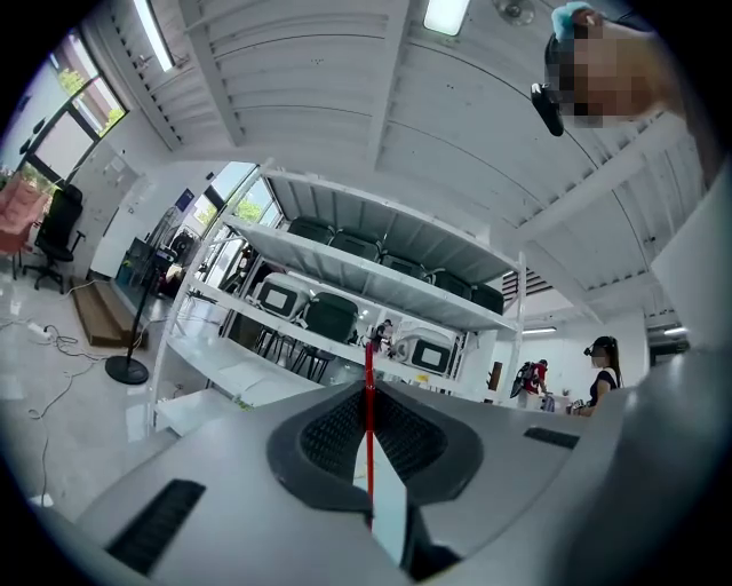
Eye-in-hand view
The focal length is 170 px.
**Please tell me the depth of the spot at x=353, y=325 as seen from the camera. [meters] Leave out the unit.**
1.010

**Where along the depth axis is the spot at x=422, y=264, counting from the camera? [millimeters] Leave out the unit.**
1038

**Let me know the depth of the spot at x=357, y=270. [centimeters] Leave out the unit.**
101.0

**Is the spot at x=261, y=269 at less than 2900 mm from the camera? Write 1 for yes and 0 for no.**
1

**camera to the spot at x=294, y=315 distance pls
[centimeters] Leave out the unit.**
92.6

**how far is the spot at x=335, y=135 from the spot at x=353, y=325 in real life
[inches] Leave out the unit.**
80.9

